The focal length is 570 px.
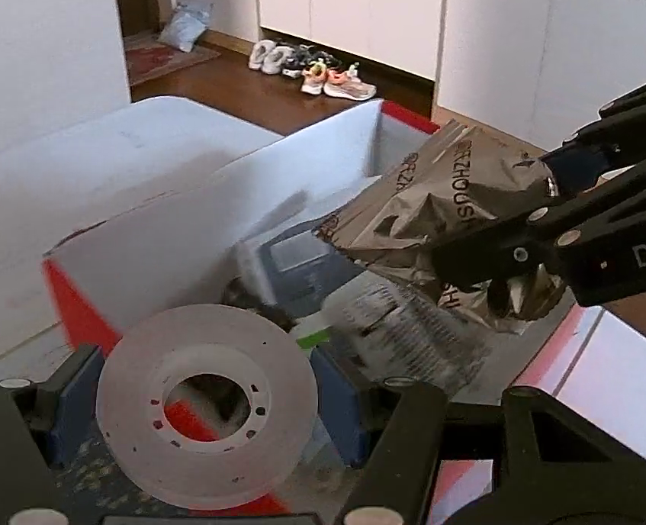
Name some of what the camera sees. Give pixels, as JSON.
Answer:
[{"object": "open box", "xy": [69, 291]}, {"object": "grey-blue packet", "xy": [290, 272]}, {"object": "crumpled silver foil bag", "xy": [435, 207]}]

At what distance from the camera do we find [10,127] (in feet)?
4.363

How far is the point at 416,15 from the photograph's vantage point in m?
2.120

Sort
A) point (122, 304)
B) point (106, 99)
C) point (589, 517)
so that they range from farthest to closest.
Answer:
1. point (106, 99)
2. point (122, 304)
3. point (589, 517)

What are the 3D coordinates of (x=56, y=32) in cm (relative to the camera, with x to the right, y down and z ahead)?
(-69.5, -61.7, 131.0)

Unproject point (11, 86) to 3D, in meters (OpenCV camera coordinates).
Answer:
(-0.807, -0.464, 1.286)

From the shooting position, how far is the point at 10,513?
5.8 cm

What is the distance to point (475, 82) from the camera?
2.056m

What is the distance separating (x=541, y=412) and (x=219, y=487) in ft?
0.247

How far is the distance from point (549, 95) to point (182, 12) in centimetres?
213.6

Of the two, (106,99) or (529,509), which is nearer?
(529,509)

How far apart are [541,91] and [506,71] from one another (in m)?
0.156

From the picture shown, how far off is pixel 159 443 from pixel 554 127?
2051mm

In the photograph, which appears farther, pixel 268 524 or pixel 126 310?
pixel 126 310

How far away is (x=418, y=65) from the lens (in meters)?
2.254

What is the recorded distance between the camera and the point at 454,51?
2.044 metres

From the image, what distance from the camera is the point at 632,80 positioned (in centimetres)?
158.7

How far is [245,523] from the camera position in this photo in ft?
0.206
